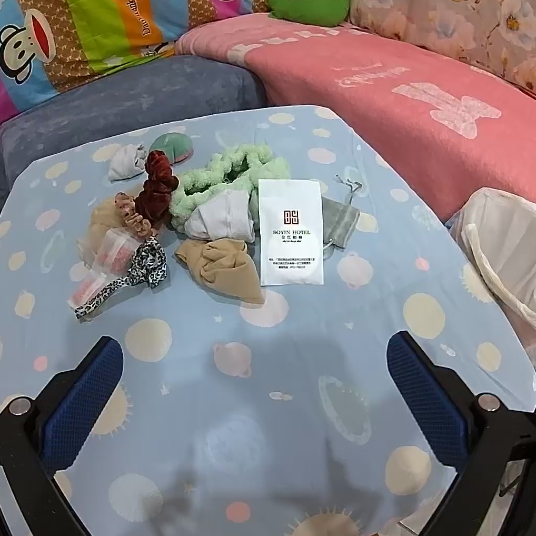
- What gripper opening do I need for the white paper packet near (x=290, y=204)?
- Approx. 0.066m.
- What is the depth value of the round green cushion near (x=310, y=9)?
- Approx. 1.063m.
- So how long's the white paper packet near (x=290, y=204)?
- Approx. 0.111m.
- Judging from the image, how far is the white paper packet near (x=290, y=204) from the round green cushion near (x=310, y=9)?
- Approx. 1.176m.
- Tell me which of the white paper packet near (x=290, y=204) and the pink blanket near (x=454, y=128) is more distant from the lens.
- The pink blanket.
